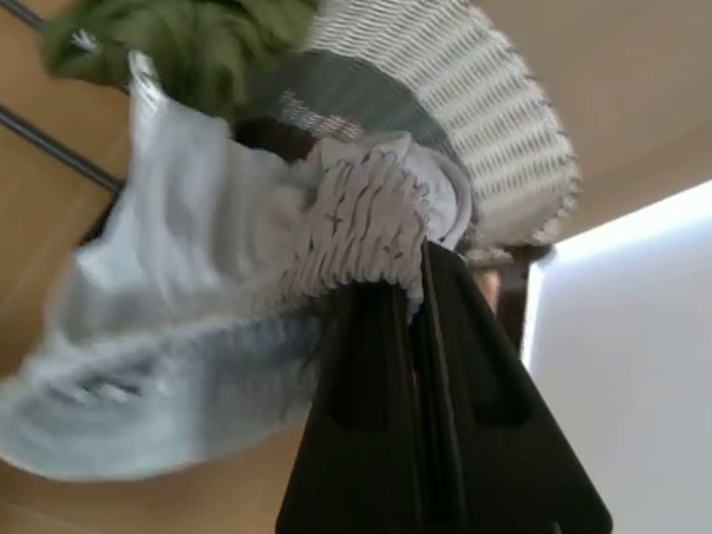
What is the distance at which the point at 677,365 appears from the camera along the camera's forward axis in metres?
0.78

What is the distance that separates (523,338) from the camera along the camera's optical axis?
1060mm

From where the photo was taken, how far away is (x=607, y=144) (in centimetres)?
91.0

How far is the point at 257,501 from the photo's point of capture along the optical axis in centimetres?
72.5

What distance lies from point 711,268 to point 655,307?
9.8 centimetres

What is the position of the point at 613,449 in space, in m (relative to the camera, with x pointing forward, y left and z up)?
(0.800, -0.386, -0.273)

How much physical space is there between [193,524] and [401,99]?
60.2 cm

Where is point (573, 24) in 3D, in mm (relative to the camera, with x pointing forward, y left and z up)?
(794, -318, 354)

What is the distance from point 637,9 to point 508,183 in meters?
0.32

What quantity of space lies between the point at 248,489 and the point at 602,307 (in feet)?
2.14

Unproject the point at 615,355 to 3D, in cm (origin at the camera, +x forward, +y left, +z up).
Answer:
(87.5, -42.3, -14.5)

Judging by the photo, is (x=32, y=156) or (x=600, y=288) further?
(x=600, y=288)

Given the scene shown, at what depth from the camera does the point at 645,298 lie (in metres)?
0.88

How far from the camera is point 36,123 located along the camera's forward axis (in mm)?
693

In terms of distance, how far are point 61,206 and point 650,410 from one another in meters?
0.85

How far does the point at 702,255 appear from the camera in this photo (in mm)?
829

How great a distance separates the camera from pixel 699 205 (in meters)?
0.87

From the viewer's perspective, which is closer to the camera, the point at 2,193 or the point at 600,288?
the point at 2,193

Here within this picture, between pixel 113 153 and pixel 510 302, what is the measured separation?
2.586 ft

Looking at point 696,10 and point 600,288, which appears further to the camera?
point 600,288

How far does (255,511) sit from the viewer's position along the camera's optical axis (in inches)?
28.33
